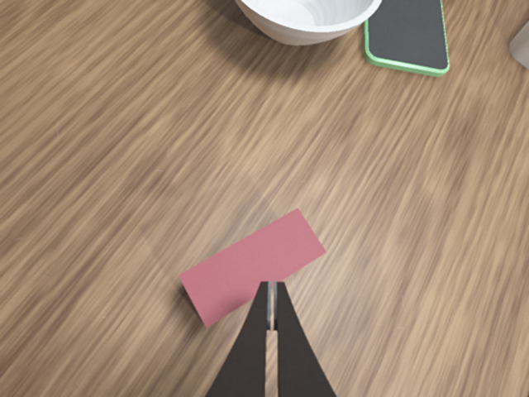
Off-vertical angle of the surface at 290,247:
90 deg
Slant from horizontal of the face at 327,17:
48 deg
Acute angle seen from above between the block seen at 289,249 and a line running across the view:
32 deg
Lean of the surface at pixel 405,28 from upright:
90 deg
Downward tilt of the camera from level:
68 deg
